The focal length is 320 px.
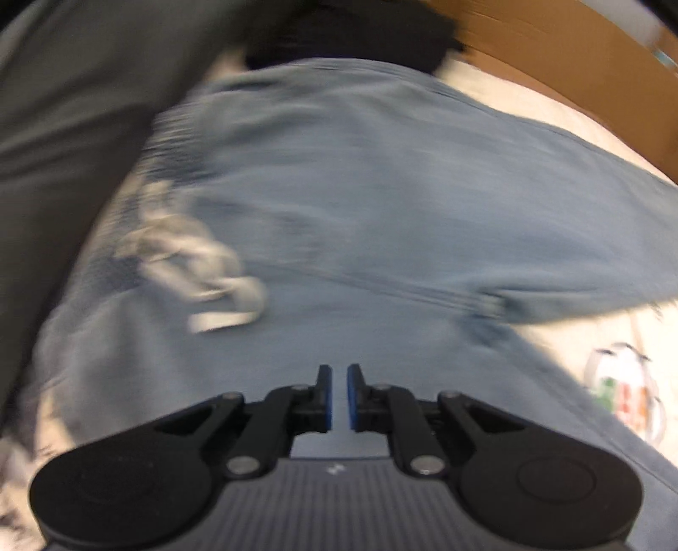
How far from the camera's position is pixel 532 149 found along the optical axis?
0.30 metres

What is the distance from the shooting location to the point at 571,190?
0.928ft

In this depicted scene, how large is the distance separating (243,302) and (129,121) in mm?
233

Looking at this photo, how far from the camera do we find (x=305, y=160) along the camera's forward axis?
0.26m

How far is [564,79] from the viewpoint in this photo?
409mm

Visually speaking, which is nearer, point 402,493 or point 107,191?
point 402,493

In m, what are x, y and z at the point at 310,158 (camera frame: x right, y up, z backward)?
(-0.023, 0.117, -0.257)

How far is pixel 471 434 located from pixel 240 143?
0.27m

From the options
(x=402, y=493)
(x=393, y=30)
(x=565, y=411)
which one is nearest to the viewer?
(x=402, y=493)

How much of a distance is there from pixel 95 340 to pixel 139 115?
0.22 m

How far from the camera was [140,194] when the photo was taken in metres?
0.22

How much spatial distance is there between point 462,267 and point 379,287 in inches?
2.80

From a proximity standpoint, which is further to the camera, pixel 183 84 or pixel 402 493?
pixel 183 84

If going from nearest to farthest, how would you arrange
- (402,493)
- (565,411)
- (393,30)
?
(402,493)
(565,411)
(393,30)

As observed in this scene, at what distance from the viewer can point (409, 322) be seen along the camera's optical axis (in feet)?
0.71

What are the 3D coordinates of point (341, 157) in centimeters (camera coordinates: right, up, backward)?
(0.4, 12.3, -26.6)

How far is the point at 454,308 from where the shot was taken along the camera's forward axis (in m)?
0.22

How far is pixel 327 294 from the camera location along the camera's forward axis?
21.9 centimetres

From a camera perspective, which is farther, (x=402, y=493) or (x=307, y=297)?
(x=307, y=297)

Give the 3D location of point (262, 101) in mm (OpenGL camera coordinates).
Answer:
(-71, 181, -252)

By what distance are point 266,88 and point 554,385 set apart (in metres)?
0.38

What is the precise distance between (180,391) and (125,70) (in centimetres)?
31.4

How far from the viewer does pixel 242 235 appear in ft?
0.75
